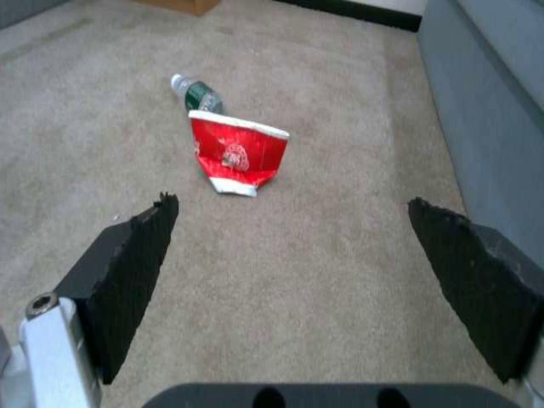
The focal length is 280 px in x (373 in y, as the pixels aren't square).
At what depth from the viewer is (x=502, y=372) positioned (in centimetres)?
8.0

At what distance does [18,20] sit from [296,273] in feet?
3.416

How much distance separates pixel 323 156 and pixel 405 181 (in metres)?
0.158

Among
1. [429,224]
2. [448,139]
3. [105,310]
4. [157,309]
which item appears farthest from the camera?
[448,139]

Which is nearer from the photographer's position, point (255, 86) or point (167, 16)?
point (255, 86)

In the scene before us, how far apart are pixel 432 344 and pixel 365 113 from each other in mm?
446

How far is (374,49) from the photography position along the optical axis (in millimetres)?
931

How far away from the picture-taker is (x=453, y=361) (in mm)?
323

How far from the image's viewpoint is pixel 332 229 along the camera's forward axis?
1.417 ft

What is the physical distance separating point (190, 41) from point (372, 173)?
0.640 meters

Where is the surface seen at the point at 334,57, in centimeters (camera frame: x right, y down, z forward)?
(19.2, -34.7, 86.2)

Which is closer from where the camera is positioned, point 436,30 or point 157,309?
point 157,309

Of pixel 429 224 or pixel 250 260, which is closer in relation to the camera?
pixel 429 224

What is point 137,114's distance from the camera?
579mm

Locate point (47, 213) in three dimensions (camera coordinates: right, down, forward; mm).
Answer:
(-336, 10, 406)

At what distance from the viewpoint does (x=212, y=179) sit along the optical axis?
456 mm

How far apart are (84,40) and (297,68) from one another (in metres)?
0.626

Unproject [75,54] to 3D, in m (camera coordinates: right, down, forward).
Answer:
(-0.532, -0.303, 0.734)

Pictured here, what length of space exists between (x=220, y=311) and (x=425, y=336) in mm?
254

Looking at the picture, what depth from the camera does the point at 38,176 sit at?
17.78 inches

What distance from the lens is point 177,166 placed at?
19.28 inches

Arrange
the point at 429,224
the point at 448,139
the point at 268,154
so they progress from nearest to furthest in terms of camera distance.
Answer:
1. the point at 429,224
2. the point at 268,154
3. the point at 448,139

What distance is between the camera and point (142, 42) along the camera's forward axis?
0.815 m
